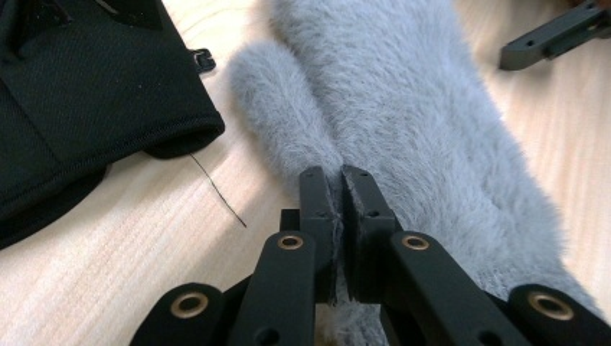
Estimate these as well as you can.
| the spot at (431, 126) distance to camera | 12.6 cm. |
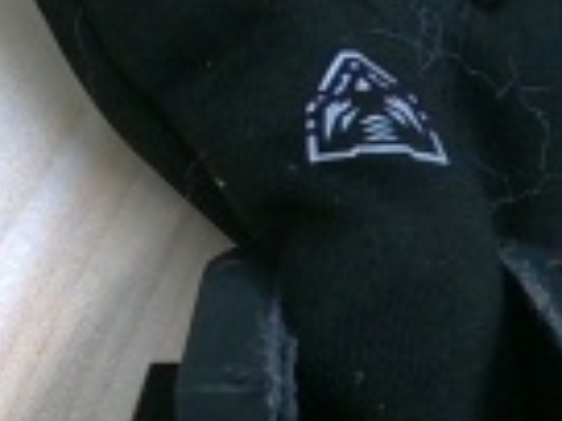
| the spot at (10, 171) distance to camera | 12.2 cm. |
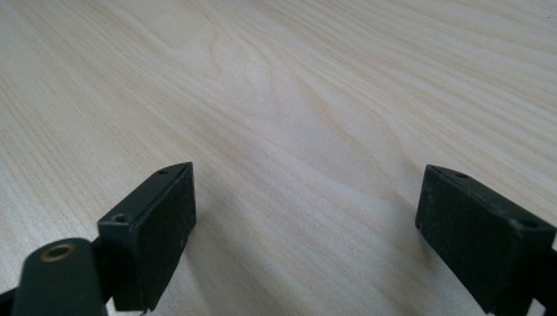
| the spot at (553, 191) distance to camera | 10.8 cm. |
